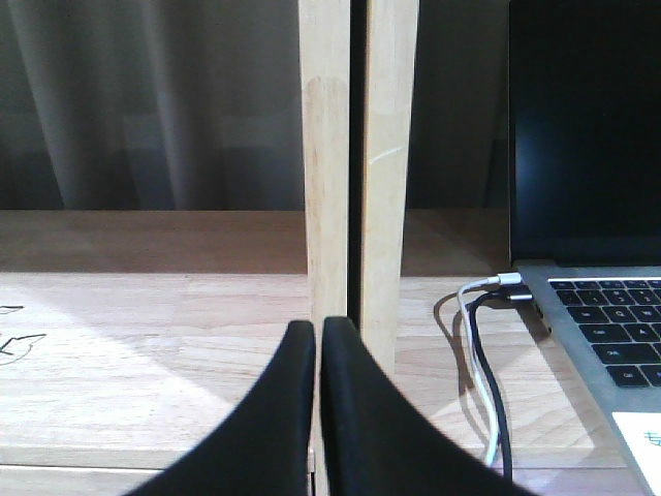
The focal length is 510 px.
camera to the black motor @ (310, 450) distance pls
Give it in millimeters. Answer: No black motor in view.
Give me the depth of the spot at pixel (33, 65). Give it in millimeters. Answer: 549
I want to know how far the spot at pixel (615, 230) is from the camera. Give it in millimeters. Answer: 419
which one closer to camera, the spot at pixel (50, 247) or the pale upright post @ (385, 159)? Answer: pale upright post @ (385, 159)
